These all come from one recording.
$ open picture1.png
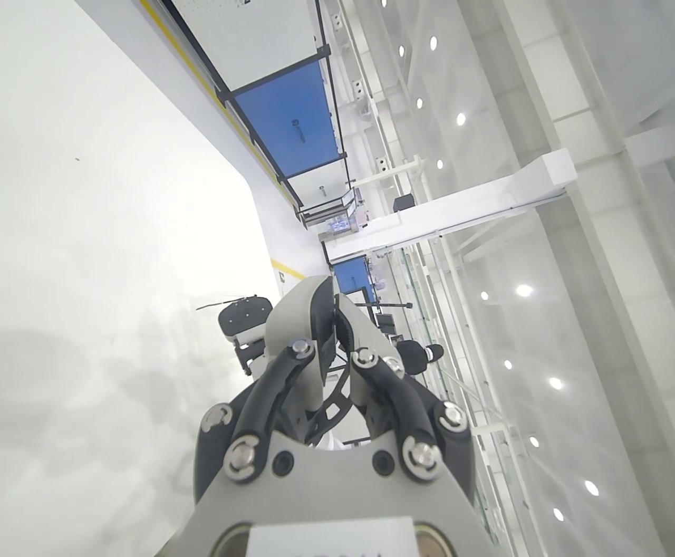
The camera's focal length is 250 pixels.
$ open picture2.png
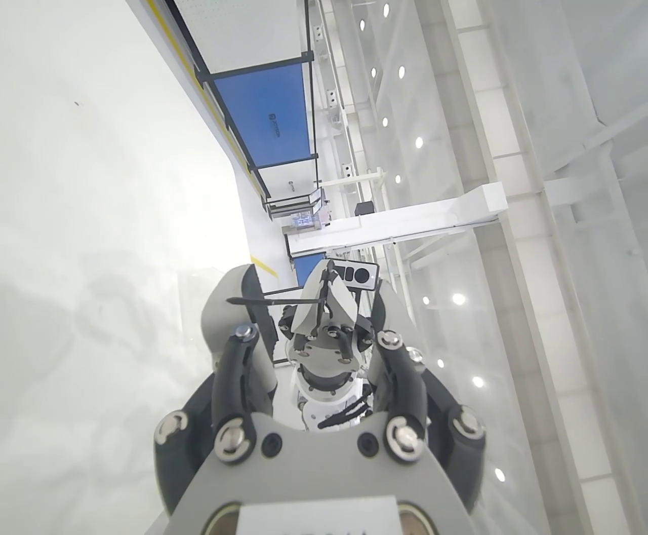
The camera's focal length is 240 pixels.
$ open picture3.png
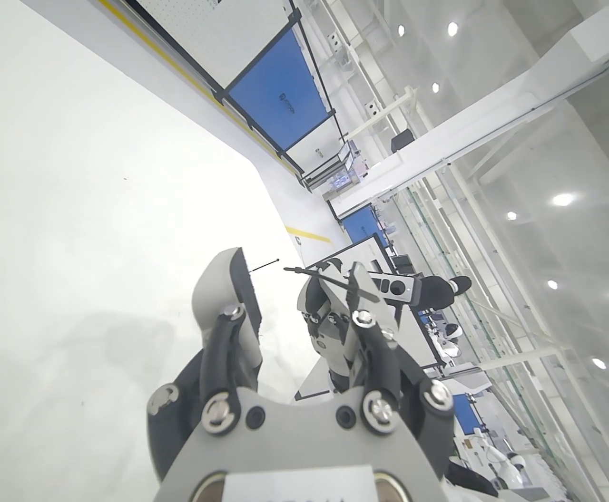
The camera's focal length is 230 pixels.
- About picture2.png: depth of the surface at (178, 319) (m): 0.29
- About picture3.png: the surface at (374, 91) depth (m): 3.76
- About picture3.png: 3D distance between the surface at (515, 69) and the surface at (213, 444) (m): 3.59
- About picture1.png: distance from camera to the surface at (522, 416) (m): 3.57
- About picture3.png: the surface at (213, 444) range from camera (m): 0.06
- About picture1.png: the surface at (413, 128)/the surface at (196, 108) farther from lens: surface at (413, 128)
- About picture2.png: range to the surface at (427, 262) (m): 3.95
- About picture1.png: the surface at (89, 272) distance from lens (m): 0.21
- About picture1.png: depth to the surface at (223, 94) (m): 1.93
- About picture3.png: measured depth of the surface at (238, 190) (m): 0.50
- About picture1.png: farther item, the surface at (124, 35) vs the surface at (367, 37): surface at (367, 37)
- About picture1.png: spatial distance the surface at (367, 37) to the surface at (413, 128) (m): 1.74
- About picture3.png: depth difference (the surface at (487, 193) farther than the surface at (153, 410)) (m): 3.27
